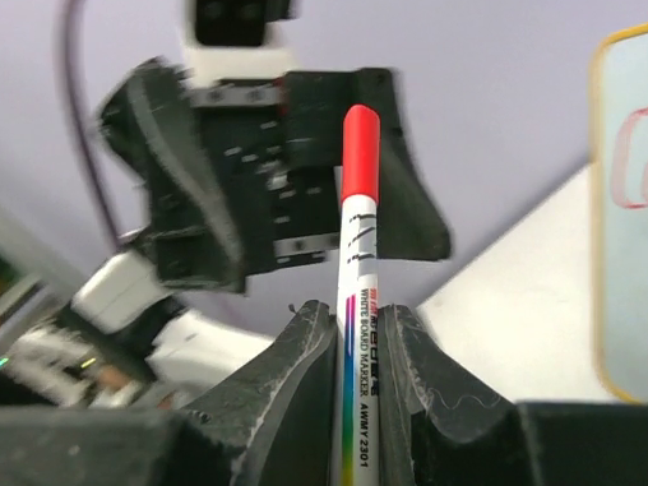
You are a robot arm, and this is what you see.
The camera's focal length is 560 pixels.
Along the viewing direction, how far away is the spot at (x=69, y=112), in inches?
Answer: 25.9 inches.
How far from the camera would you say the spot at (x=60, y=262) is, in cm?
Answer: 71.6 centimetres.
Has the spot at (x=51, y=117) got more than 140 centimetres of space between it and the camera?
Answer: Nope.
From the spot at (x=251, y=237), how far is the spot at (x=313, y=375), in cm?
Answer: 19.1 centimetres.
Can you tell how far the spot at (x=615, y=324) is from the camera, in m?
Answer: 0.414 metres.
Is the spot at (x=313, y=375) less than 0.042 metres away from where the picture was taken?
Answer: Nope.
